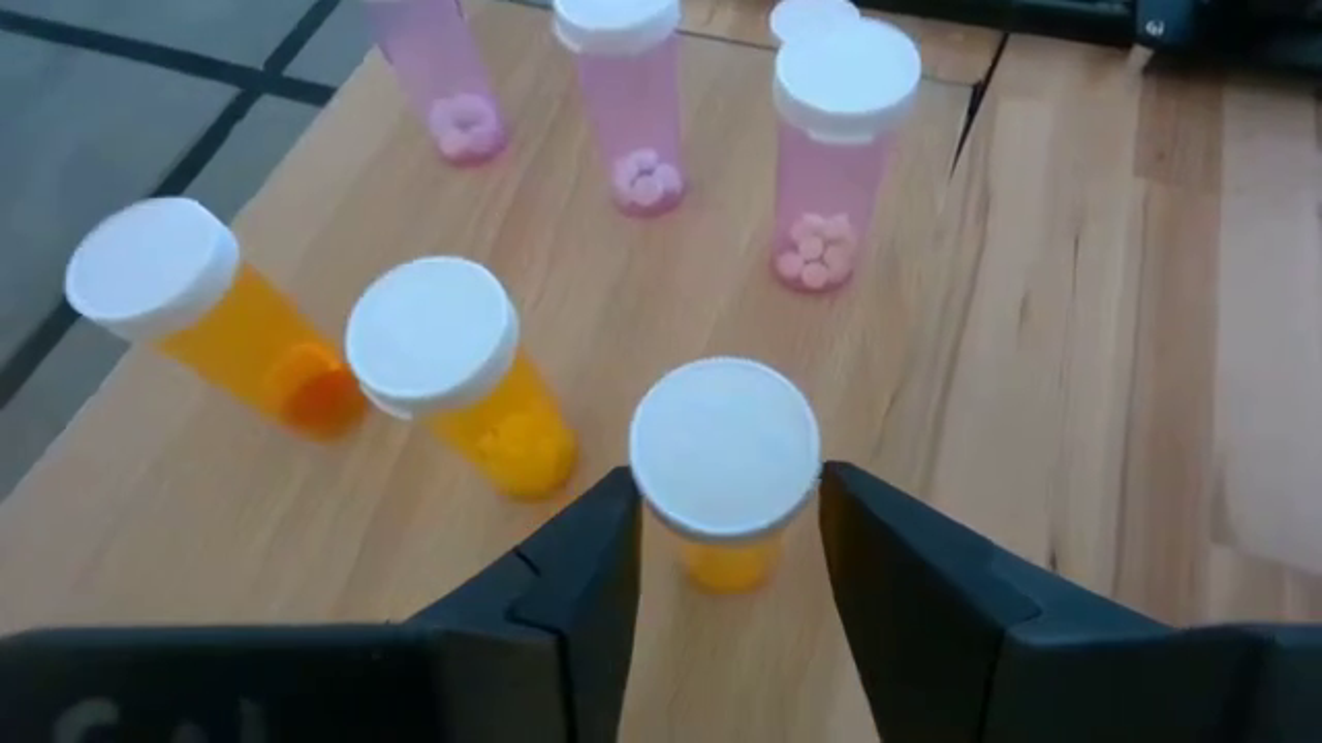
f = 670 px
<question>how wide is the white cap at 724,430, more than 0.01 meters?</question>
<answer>yes</answer>
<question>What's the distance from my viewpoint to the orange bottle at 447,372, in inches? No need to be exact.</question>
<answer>4 inches</answer>
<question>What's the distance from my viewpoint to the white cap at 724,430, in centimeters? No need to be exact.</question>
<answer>9 centimeters</answer>
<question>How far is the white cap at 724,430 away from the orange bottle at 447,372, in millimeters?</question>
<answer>43 millimeters</answer>
